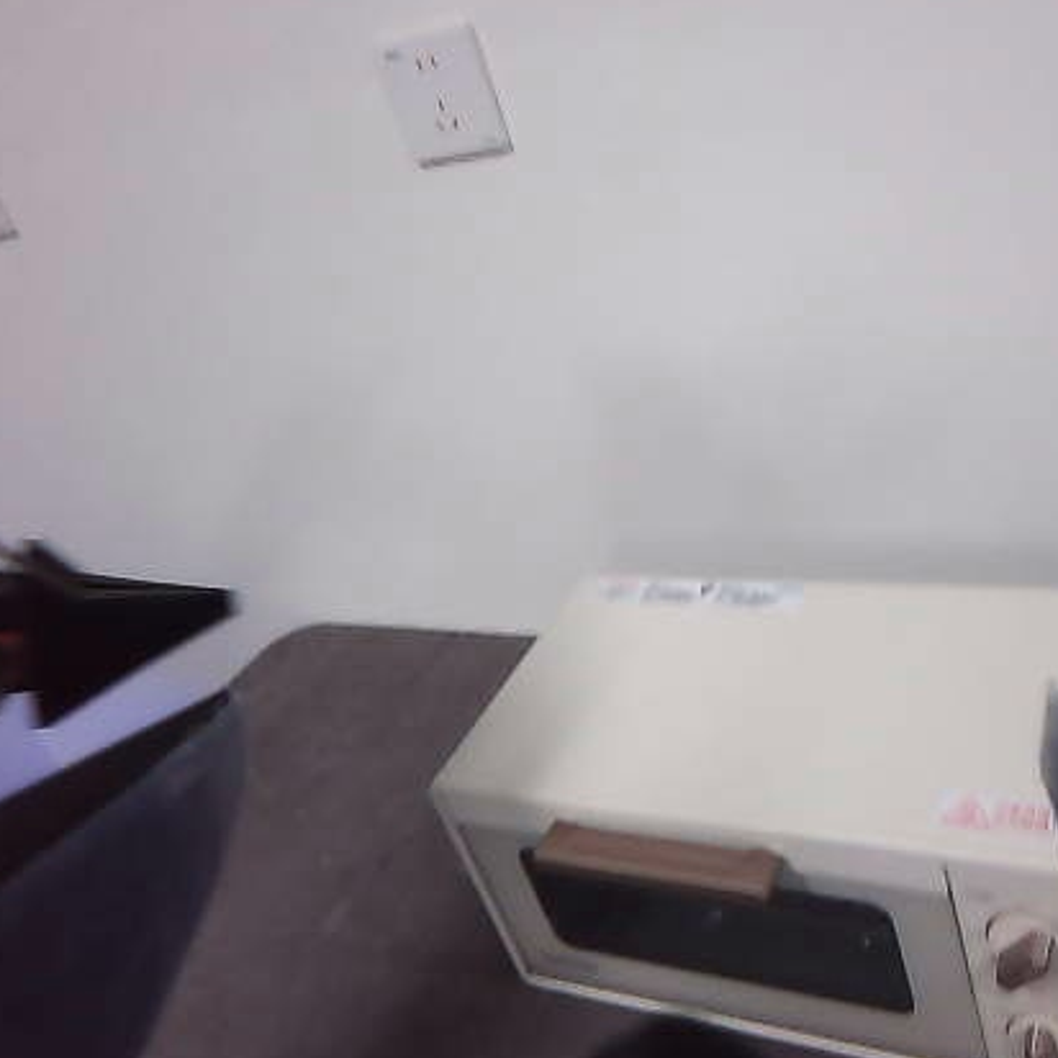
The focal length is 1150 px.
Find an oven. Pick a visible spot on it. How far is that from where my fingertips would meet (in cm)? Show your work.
Where the fingertips would meet: pixel (659, 720), depth: about 13.4 cm
Oven: pixel (820, 707), depth: about 62.9 cm
Forward = object depth - fingertip depth = 62.9 - 13.4 = 49.5 cm
Right of the fingertips: about 8.7 cm
Down from the fingertips: about 8.8 cm
Total distance = sqrt(forward^2 + right^2 + down^2) = sqrt(49.5^2 + 8.7^2 + 8.8^2) = 51.0 cm
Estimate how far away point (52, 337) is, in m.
1.178
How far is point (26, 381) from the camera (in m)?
1.235
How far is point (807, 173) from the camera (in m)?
0.779
